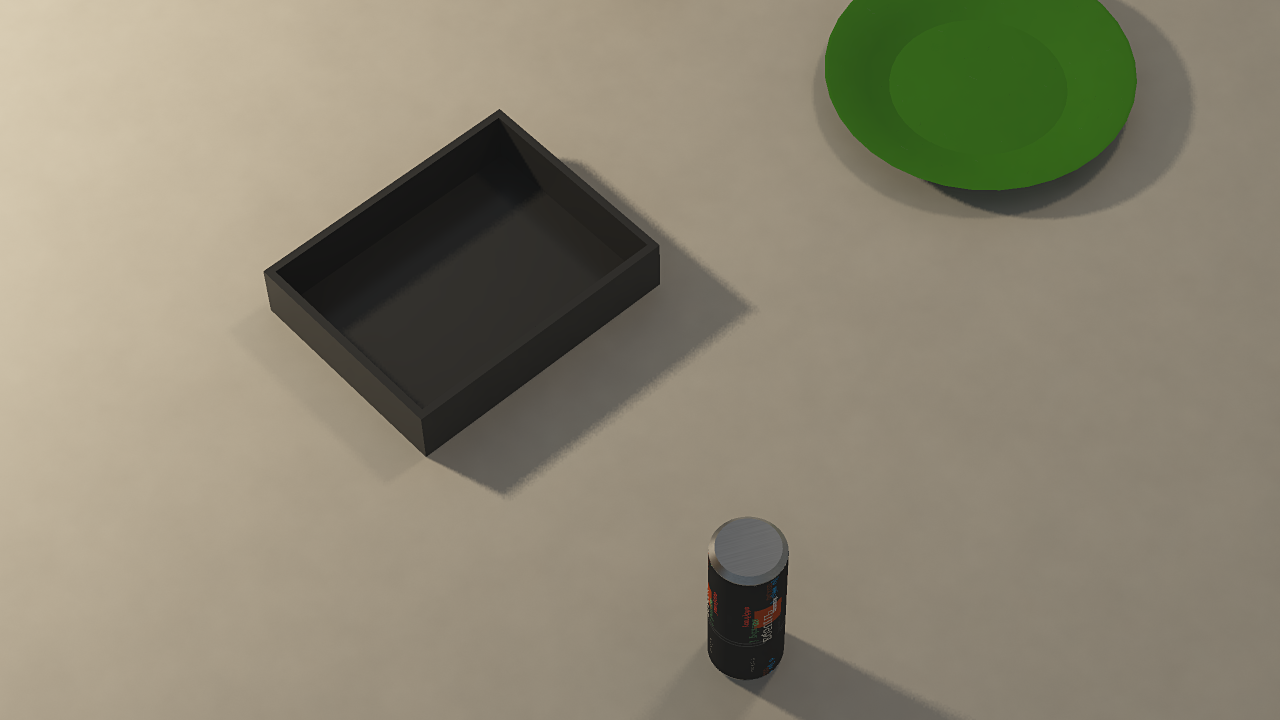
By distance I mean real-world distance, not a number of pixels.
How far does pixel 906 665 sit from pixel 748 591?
166 mm

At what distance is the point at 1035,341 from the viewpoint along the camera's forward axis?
2170 millimetres

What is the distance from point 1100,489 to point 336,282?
593 millimetres

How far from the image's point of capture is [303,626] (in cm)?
203.6

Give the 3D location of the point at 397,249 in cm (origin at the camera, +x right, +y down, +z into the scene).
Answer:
(-18.5, -8.5, 222.6)

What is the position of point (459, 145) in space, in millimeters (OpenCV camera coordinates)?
(-138, -164, 2227)

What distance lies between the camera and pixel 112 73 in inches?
92.06

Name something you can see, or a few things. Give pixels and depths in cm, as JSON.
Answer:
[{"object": "tray", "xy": [463, 280], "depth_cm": 220.7}, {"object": "can", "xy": [747, 597], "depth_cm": 191.1}]

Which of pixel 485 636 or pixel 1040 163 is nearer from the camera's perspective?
pixel 485 636

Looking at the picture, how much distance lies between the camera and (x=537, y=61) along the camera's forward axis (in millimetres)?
2339

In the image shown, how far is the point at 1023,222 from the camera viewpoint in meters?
2.236

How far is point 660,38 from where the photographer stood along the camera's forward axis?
235.2 cm

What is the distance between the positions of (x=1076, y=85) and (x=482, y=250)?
0.493 m

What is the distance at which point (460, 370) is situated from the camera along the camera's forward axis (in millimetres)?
2158

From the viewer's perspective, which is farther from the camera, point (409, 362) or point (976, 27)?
point (976, 27)

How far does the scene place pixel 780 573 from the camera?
190.5 centimetres

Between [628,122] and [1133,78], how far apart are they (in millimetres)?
399

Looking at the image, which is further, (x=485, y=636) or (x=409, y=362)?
(x=409, y=362)
